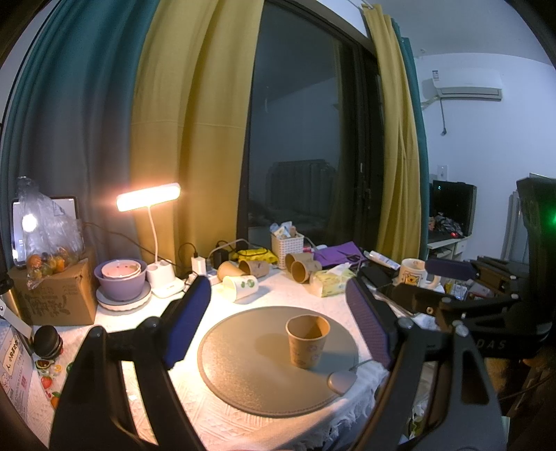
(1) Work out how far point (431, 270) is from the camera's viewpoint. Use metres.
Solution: 0.177 m
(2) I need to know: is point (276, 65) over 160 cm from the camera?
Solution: no
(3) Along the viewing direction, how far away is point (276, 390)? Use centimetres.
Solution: 26.8 cm
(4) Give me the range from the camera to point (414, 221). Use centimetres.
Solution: 112.9 cm
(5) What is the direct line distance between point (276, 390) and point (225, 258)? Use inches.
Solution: 18.9 in
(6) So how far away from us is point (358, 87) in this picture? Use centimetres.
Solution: 112.1 cm
